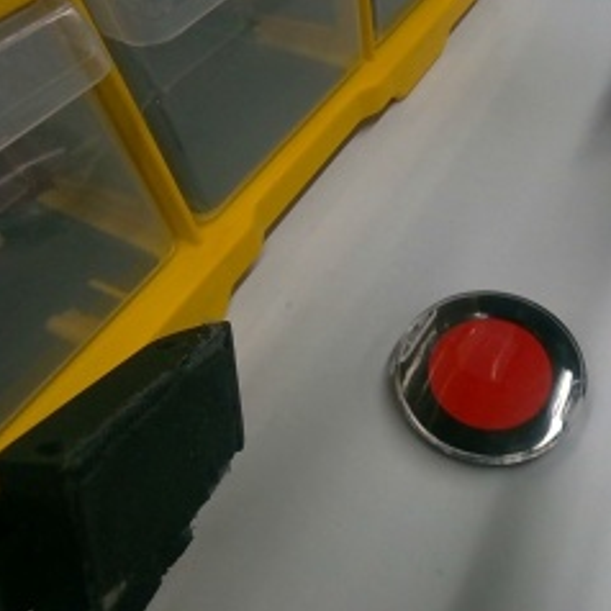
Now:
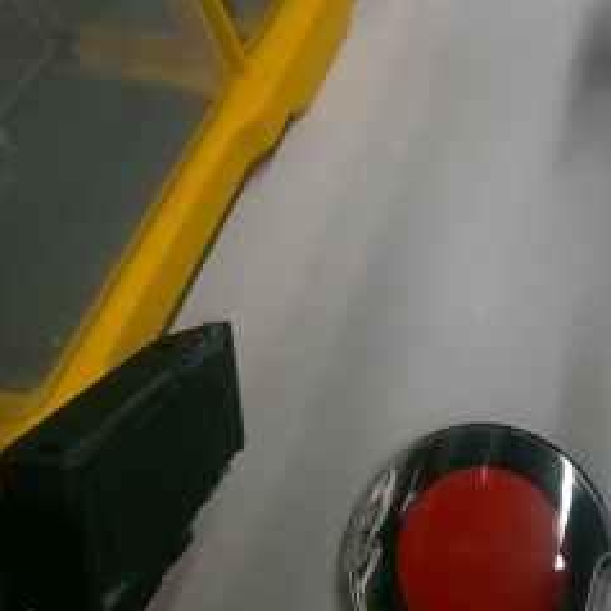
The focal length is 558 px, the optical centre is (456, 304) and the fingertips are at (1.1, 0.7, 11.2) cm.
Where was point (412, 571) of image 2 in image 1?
[441, 379]
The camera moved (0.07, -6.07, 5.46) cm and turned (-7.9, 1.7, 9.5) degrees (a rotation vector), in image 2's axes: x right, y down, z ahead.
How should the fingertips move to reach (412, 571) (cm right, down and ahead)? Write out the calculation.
Match in image 1: (441, 379)
Lens distortion: small
Without the rotation = (441, 379) rotated by (7.9, -1.7, -9.5) degrees = (431, 305)
Disparity in y = 305 - 571 = -266 px
Pixels from centre = 305 - 304 = 1 px
Depth = (focal length × move down - pixels from centre × move ahead) / disparity = (558 × (-6.07) - 1 × 5.46) / (-266) = (-3387.06 - 5.46) / (-266) = -3392.52 / (-266) = 12.8 cm
Right of the camera = (x - centre x) × depth / focal length = (412 - 456) × 12.8 / 558 = -1.0 cm
Down from the camera = (y - centre y) × depth / focal length = (571 - 304) × 12.8 / 558 = 6.1 cm
Offset = (right, down, depth) - fingertips = (-1.0, 6.1, 12.8) - (1.1, 0.7, 11.2) = (-2.1, 5.4, 1.6) cm
Between the fingers? no
